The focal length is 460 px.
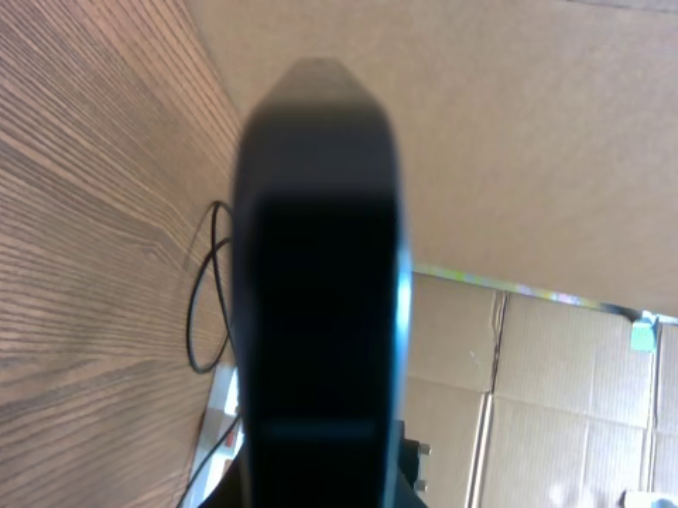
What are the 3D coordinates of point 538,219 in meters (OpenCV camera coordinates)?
(0.261, -0.045, 0.611)

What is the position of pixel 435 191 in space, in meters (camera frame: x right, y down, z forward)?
(0.121, -0.079, 0.586)

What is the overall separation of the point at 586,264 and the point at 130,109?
701 mm

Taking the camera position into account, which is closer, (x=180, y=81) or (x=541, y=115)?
(x=180, y=81)

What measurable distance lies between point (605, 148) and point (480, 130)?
0.113m

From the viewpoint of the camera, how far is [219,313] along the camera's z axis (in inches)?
20.84

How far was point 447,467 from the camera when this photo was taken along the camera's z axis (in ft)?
3.005

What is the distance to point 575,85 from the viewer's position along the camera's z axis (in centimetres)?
35.5

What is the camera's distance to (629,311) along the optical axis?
0.967 meters

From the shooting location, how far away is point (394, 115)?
433mm

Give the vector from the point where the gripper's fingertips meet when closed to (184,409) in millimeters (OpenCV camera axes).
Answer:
(-158, 130, 379)

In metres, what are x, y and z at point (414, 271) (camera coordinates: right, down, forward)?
(0.162, 0.038, 1.004)

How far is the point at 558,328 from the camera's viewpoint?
3.165 ft

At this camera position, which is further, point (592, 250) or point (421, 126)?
point (592, 250)

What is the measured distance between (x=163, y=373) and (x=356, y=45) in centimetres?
32.1

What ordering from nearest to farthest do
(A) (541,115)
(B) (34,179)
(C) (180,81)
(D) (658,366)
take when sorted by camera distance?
(B) (34,179) → (C) (180,81) → (A) (541,115) → (D) (658,366)

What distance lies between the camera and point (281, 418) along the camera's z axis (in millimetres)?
55

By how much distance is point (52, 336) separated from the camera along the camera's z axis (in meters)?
0.249

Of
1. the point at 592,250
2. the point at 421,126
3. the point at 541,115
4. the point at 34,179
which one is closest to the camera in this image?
the point at 34,179

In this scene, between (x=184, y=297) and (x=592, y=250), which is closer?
(x=184, y=297)

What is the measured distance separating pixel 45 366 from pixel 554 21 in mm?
374

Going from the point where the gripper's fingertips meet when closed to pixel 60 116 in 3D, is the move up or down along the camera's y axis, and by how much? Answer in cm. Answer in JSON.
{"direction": "up", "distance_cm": 10.4}

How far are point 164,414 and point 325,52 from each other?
1.157 ft

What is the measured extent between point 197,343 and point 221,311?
0.066m

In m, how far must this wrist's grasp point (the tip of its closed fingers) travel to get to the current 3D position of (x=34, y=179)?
0.201

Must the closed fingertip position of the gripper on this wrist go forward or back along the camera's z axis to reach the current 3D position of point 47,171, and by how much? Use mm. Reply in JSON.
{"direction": "forward", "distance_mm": 128}

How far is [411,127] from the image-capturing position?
17.77 inches
